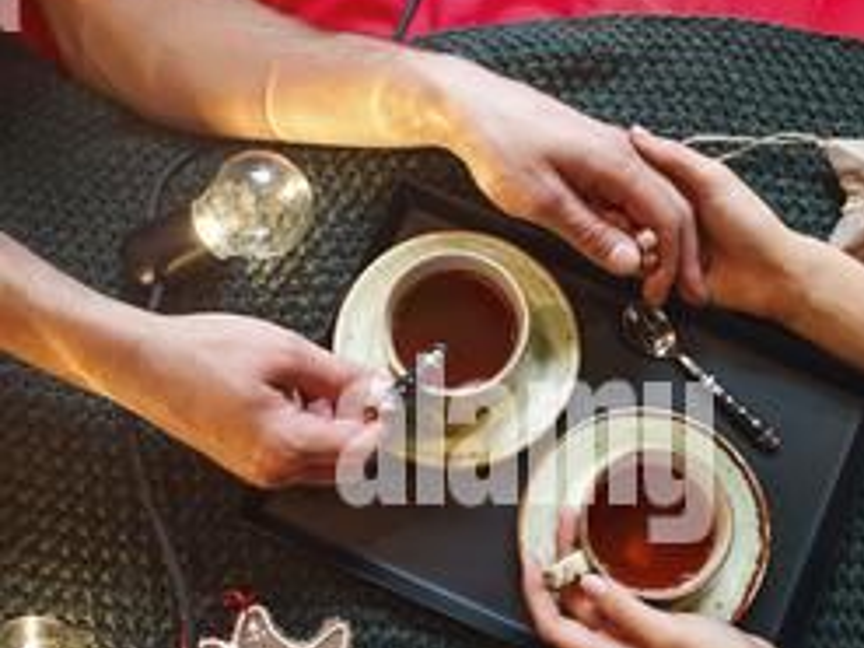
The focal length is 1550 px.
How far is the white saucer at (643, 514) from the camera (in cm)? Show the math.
Opposite edges: (517, 514), (769, 514)
True span ≈ 18.9 cm
Span in the image = 769 - 517 = 252 px
Depth = focal length × true span / span in the image = 1550 × 18.9 / 252 = 116.2 cm
